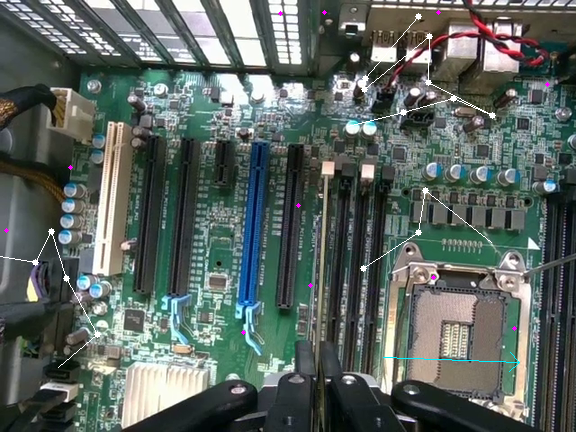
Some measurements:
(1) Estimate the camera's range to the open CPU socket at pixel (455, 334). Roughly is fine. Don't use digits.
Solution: One hundred ninety-three millimetres
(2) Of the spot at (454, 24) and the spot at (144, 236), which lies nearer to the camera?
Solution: The spot at (454, 24)
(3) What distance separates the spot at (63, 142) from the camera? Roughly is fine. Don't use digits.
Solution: Two hundred nine millimetres
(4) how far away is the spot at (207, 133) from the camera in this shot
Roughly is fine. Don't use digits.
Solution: Two hundred eight millimetres
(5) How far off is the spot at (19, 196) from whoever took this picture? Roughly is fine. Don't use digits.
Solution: One hundred eighty-seven millimetres
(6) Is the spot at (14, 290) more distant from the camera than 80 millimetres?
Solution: Yes
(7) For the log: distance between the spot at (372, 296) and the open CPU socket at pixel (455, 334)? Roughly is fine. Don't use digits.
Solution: Fifty millimetres
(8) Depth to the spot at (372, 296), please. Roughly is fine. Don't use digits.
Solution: One hundred ninety-seven millimetres
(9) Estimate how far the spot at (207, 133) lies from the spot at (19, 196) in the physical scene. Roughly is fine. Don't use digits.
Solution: One hundred five millimetres
